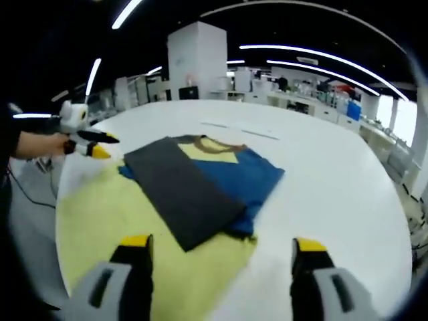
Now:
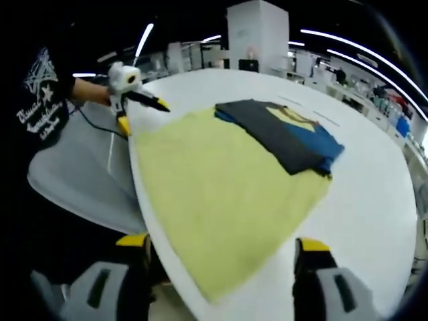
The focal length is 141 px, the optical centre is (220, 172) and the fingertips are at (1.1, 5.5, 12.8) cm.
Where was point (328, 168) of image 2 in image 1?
[250, 226]
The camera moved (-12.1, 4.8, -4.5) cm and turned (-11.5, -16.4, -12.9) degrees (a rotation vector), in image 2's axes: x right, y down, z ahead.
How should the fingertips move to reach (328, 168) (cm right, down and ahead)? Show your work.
Match in image 1: (250, 226)
Lens distortion: too large to triangulate
Depth ≈ 19.3 cm
Right of the camera ≈ 18.9 cm
Down from the camera ≈ -0.8 cm
Offset = (right, down, depth) − fingertips = (18.9, -0.8, 19.3) − (1.1, 5.5, 12.8) = (17.8, -6.3, 6.5) cm
Between the fingers? no
